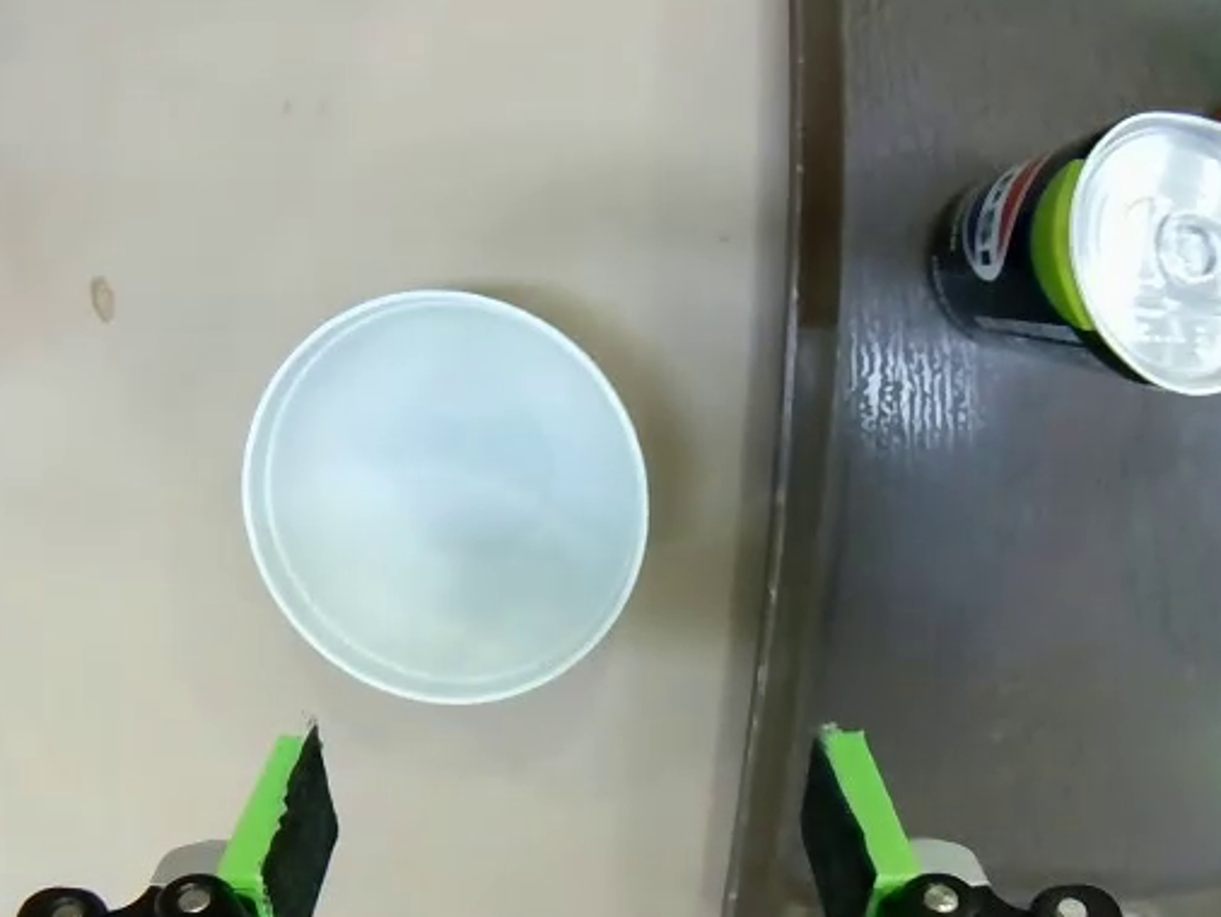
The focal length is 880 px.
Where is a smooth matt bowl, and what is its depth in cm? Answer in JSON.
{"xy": [445, 476], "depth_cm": 27.9}
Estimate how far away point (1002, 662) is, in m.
0.259
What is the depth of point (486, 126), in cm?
25.3
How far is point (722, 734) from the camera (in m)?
0.284
